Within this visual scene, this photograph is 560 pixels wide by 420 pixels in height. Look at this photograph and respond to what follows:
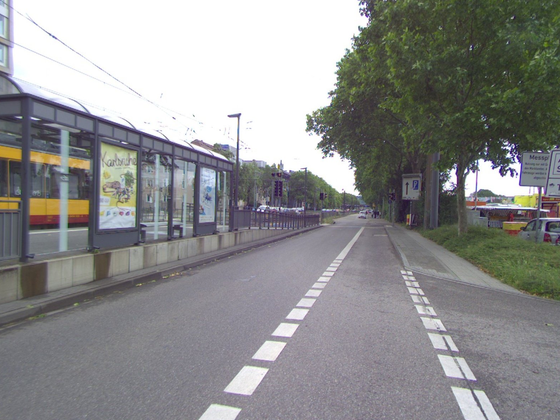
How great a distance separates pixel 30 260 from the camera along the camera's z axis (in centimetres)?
563

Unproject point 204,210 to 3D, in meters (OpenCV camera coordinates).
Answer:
(-2.49, 0.03, 11.55)

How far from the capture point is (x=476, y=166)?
17935mm

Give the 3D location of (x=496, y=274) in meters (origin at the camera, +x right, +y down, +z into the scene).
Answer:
(5.26, 1.51, 8.57)

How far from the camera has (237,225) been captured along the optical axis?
14.2 m

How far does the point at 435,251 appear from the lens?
12032mm

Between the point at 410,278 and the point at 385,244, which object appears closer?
the point at 410,278

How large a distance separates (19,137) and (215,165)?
6879mm

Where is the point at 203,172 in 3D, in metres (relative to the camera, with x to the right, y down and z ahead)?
(-2.49, -1.16, 11.39)

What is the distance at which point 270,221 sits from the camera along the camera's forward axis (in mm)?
18909

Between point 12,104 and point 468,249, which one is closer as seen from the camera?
point 12,104

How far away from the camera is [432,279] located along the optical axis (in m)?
7.64

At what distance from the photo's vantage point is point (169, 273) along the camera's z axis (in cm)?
816

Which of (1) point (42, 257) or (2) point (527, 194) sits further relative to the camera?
(2) point (527, 194)

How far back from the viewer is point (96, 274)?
22.5 feet

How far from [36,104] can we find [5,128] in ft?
6.74

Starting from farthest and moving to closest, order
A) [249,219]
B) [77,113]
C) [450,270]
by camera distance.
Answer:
[249,219]
[450,270]
[77,113]

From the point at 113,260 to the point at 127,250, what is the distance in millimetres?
454

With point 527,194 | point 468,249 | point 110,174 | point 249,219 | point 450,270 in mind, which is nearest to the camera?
point 110,174

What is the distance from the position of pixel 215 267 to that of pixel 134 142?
3.49 m

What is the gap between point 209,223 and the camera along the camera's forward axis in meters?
11.8

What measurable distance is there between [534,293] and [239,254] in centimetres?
778

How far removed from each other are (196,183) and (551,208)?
38.3 m
